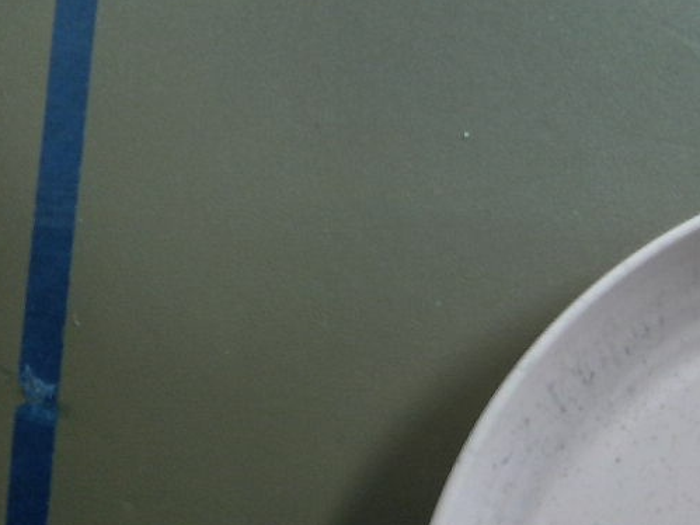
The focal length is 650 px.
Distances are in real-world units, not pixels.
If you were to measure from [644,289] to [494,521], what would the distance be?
0.202ft

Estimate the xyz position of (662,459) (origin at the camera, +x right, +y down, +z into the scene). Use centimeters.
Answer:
(7.6, 4.8, 15.3)

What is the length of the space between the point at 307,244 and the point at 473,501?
2.84 inches

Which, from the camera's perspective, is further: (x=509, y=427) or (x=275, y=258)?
(x=275, y=258)

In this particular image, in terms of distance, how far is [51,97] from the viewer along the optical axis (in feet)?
0.544

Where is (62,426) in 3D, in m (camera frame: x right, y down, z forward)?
(-0.070, 0.040, 0.162)

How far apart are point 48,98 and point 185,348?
7.0cm

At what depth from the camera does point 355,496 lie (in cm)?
16.2

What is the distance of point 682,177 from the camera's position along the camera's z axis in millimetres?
166

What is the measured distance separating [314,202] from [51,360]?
7.5cm

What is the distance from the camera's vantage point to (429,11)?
0.168 meters

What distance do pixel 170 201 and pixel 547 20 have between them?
10.7 cm

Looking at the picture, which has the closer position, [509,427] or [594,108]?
[509,427]

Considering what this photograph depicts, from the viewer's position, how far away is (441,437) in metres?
0.162

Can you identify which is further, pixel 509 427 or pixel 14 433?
pixel 14 433

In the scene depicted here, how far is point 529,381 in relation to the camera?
5.39 inches

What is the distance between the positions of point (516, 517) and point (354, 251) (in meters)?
0.074

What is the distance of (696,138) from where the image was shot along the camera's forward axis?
0.167 metres

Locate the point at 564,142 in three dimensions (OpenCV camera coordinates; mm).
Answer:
(55, -31, 166)

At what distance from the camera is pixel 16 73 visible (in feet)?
0.545

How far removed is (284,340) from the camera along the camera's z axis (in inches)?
6.43
